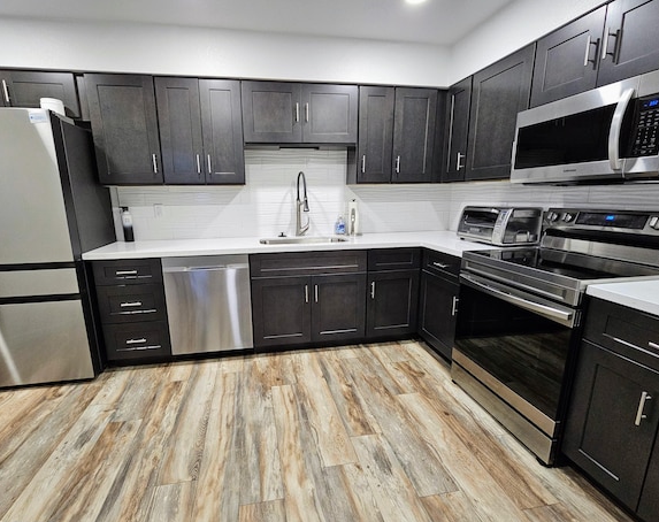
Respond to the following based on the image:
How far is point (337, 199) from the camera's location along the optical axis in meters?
3.19

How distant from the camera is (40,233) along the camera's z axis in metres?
2.11

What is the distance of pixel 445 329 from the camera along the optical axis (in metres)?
2.48

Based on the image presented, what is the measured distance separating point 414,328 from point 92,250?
262cm

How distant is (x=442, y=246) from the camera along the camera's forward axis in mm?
2464

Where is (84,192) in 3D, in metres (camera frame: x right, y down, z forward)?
(-1.74, -0.49, 2.34)

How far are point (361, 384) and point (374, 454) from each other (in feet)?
2.07

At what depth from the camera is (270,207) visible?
10.1 feet

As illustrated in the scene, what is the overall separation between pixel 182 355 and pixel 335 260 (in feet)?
4.74

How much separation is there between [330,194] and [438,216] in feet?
3.79

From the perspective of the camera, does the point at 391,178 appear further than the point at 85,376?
Yes

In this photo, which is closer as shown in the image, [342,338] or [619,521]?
[619,521]

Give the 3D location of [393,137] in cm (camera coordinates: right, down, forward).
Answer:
(56, -107, 287)

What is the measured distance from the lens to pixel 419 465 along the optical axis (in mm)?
1621

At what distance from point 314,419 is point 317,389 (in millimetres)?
304

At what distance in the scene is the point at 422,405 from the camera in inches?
81.9

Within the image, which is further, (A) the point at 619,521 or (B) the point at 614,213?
(B) the point at 614,213

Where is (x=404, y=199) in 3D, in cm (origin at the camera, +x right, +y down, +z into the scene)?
(75, -61, 332)

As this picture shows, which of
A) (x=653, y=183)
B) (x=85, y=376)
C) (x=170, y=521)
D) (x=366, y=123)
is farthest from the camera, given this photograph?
(x=366, y=123)

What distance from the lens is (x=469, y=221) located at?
2.68 meters

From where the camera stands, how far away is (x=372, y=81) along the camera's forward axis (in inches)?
111

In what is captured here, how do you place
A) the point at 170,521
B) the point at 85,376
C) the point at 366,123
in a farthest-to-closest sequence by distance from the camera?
the point at 366,123
the point at 85,376
the point at 170,521

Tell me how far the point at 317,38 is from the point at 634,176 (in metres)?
2.36
